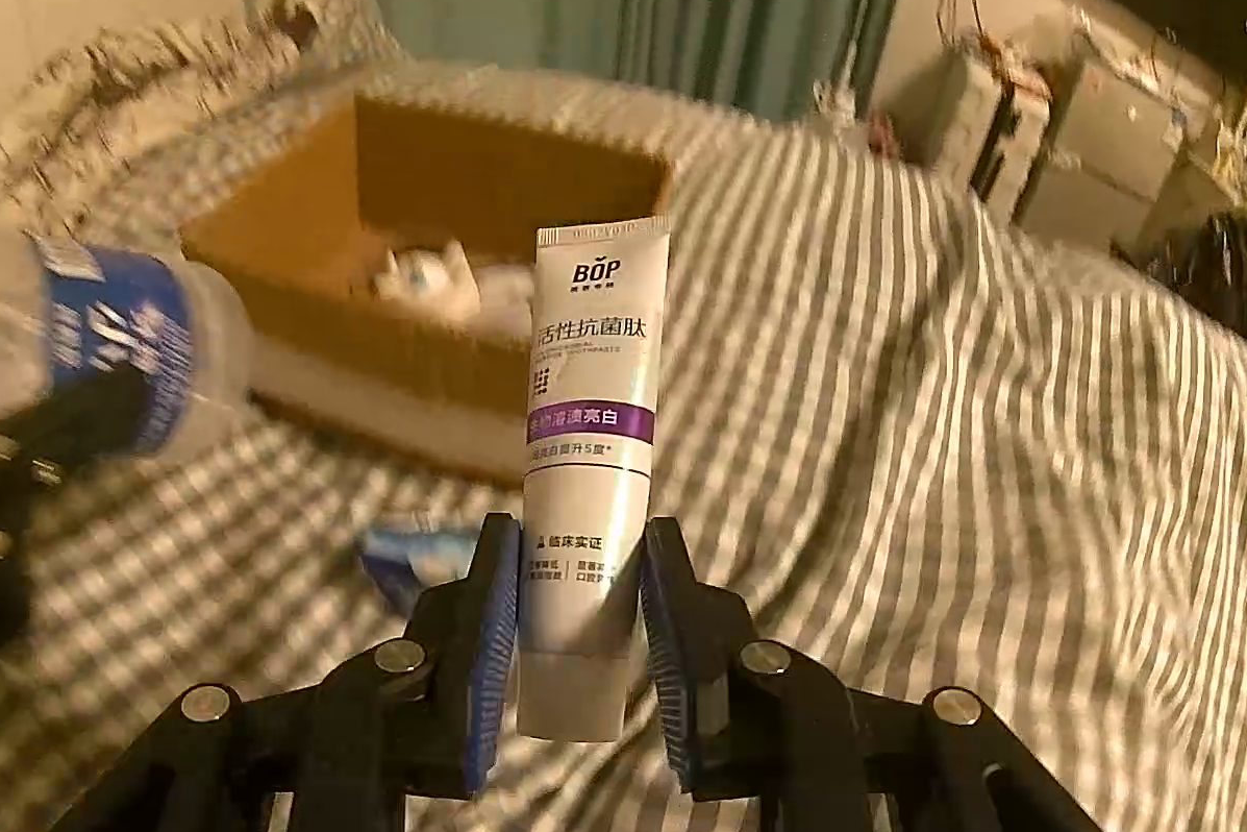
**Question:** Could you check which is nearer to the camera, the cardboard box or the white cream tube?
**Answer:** the white cream tube

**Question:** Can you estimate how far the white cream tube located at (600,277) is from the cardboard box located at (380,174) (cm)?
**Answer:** 34.4 centimetres

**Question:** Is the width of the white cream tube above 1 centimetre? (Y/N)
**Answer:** Y

